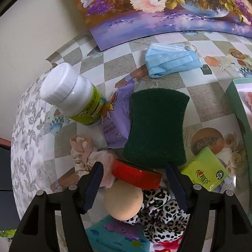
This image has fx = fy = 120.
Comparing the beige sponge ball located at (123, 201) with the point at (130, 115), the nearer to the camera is the beige sponge ball located at (123, 201).
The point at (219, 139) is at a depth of 126 millimeters.
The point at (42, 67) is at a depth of 341 millimeters.
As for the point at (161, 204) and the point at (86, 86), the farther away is the point at (86, 86).
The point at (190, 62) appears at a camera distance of 146 millimeters.
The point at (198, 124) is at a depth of 141 millimeters.
